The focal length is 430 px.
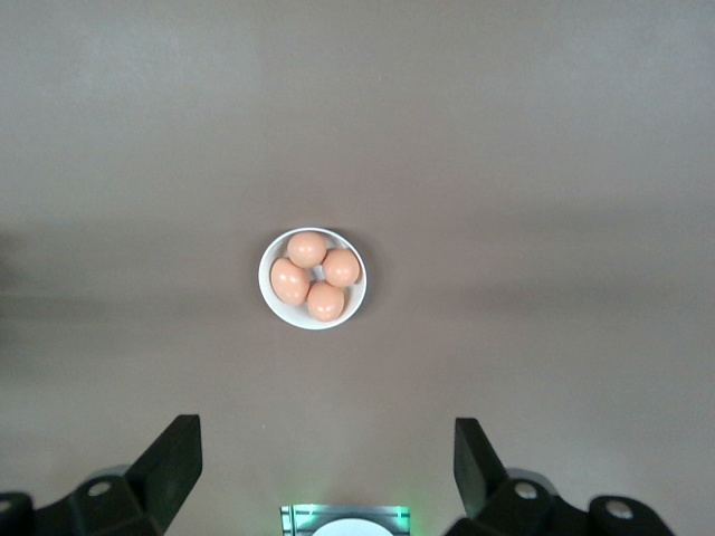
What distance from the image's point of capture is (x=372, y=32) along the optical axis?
1.424ft

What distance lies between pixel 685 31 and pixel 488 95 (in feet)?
0.64

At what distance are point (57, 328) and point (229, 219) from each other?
28.6cm

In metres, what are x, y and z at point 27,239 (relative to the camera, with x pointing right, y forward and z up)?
(-0.406, 0.522, 0.037)

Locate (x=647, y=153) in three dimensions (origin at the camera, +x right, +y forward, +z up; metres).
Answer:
(0.311, 0.464, 0.126)

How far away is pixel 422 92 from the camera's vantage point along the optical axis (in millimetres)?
451

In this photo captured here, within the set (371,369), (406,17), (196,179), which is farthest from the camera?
(371,369)

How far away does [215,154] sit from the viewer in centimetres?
48.0

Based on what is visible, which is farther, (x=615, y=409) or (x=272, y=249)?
(x=615, y=409)

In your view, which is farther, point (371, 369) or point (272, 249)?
point (371, 369)

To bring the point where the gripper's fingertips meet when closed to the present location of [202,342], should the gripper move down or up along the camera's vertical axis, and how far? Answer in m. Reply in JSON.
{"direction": "down", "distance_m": 0.035}

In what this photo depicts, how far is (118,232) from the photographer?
1.690 feet

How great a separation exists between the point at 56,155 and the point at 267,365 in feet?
1.15

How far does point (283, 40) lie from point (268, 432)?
0.50m

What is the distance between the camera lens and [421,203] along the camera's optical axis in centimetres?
49.1

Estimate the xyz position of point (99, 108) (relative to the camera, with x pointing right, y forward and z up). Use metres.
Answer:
(-0.284, 0.467, 0.176)

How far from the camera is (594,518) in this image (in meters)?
0.10

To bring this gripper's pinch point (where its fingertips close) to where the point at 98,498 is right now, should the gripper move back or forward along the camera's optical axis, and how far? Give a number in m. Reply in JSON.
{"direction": "back", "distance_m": 0.062}

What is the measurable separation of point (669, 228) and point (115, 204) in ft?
2.11

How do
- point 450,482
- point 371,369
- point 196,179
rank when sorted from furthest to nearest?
point 450,482 → point 371,369 → point 196,179

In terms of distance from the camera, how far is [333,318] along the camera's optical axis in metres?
0.49

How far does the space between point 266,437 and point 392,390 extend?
0.20m

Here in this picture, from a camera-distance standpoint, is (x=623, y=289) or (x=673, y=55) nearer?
(x=673, y=55)

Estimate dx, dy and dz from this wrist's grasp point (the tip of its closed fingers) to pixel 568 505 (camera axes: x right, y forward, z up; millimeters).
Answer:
(62, -58, 2)

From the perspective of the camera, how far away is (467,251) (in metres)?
0.51

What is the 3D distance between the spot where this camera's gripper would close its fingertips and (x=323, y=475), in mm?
527

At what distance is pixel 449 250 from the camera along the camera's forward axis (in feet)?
1.67
